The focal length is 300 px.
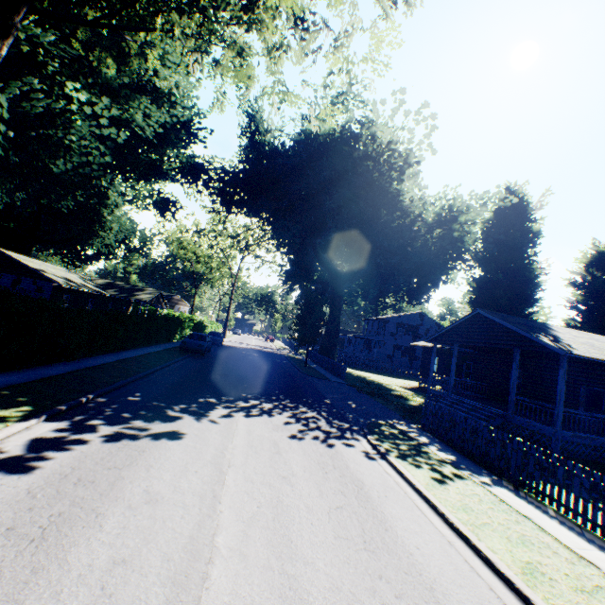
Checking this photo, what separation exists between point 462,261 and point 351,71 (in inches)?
959

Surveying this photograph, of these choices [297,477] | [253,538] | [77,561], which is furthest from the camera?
[297,477]

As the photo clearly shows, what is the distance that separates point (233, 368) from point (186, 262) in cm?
5020

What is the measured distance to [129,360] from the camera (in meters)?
15.9

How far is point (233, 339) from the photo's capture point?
55.0 m

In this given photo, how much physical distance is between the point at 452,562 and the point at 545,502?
16.8 feet

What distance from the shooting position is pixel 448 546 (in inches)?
203

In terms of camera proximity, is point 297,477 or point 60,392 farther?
point 60,392

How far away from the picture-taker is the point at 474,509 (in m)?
6.48

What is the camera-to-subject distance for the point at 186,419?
895 centimetres

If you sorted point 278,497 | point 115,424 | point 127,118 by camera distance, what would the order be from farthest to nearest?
point 127,118
point 115,424
point 278,497

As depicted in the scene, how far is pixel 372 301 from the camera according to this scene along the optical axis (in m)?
35.7

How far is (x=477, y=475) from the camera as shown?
8555 millimetres

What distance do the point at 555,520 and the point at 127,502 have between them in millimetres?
8730

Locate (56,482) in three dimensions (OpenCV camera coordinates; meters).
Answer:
(-3.97, 2.90, 4.88)

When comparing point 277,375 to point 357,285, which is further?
point 357,285

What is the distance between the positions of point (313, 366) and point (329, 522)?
89.6ft

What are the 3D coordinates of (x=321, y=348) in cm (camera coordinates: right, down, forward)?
(247, 584, 3853)

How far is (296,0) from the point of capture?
175 inches

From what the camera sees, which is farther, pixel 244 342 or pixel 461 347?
pixel 244 342

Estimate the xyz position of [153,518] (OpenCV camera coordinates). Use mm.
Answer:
(-2198, 3188, 4465)

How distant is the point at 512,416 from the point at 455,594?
563 inches

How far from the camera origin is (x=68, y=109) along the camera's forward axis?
14969 mm
